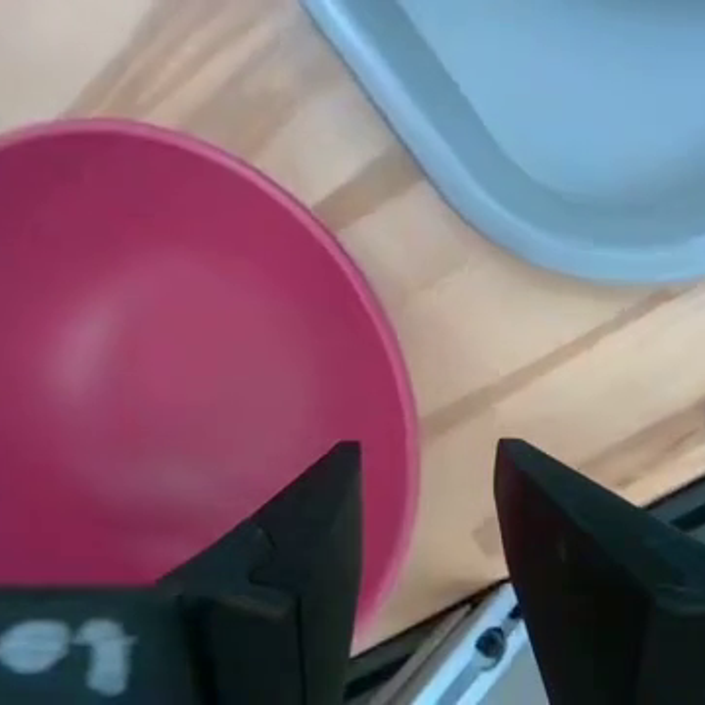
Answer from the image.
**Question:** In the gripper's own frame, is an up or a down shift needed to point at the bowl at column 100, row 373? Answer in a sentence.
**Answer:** For pointing at the bowl at column 100, row 373, the required vertical shift in the gripper frame is down.

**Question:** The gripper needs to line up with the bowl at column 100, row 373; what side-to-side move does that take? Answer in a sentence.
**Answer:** The arm's lateral step to align the jaws with the bowl at column 100, row 373 is 116 millimeters to the left.

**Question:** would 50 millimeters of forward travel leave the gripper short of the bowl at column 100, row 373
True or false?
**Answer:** True

